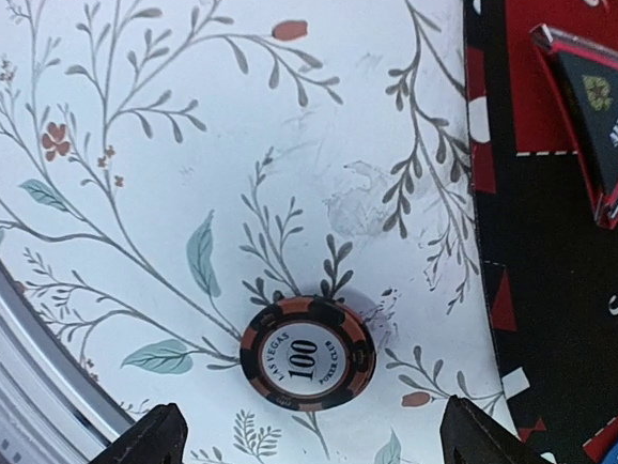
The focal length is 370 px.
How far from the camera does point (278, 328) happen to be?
10.5 cm

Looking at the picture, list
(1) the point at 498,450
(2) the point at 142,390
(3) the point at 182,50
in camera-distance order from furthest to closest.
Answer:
1. (2) the point at 142,390
2. (3) the point at 182,50
3. (1) the point at 498,450

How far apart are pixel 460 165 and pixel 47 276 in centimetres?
16.1

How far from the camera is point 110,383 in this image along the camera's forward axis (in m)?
0.130

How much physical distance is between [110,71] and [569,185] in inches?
6.38

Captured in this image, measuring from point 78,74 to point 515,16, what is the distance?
0.507 feet

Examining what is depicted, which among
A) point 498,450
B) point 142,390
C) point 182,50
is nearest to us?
point 498,450

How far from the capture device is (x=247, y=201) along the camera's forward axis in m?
0.112

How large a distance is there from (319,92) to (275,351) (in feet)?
0.260

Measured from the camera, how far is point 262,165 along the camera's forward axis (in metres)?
0.109

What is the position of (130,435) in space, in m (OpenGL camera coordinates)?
(-0.044, -0.050, -0.072)

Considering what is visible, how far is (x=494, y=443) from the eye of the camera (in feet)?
0.217

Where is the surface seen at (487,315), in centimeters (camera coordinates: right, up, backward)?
(6.0, -2.8, -11.1)

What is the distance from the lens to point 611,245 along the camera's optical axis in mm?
101

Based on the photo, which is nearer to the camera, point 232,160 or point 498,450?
point 498,450

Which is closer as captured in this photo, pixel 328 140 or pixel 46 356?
pixel 328 140

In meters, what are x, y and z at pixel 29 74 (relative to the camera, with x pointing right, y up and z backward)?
(-0.115, 0.066, -0.110)

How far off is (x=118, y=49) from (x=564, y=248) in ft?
0.555

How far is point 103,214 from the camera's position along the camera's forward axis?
11.7cm

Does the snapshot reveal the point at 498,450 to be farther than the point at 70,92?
No

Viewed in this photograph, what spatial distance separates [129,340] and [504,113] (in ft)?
0.503

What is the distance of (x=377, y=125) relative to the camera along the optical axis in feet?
0.343

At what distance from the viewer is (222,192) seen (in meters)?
0.112
